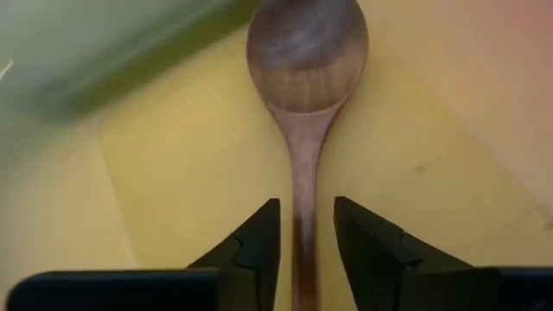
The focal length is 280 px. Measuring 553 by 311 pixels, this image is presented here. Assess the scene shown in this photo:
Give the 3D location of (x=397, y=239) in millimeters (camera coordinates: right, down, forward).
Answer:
(30, 20, 70)

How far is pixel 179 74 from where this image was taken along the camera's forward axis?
0.513 ft

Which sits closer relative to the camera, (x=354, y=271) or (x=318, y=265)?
(x=354, y=271)

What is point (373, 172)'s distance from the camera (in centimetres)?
12.7

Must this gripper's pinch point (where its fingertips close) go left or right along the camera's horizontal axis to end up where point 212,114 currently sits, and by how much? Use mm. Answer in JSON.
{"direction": "left", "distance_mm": 45}

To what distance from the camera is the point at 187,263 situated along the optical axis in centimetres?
13.0

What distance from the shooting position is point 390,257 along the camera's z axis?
0.207ft

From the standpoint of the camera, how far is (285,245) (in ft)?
0.404

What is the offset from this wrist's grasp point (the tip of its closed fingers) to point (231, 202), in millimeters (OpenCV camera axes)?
(-33, 2, 25)

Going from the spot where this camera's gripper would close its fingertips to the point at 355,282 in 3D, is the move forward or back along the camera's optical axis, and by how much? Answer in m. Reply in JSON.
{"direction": "back", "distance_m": 0.024}

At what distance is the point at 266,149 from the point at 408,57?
8.5cm

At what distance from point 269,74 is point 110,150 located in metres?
0.097

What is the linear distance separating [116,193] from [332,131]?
0.376ft

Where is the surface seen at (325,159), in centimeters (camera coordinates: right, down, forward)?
(2.2, 0.0, 13.3)

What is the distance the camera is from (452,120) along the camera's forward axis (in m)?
0.128

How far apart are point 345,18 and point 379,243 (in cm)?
9.8

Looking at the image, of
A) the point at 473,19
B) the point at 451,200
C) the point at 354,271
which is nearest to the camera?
the point at 354,271

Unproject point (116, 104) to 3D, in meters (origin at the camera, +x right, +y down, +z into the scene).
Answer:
(-0.091, -0.030, 0.156)

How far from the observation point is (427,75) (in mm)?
136

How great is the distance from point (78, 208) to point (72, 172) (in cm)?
2.2

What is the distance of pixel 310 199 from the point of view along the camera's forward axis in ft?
0.388

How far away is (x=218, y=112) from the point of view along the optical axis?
0.487 ft

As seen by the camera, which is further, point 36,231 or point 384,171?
point 36,231

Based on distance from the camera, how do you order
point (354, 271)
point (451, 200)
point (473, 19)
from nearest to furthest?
point (354, 271) → point (451, 200) → point (473, 19)

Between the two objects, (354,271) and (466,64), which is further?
(466,64)

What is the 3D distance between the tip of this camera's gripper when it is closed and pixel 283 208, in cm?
2.1

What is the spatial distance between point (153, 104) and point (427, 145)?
0.463 ft
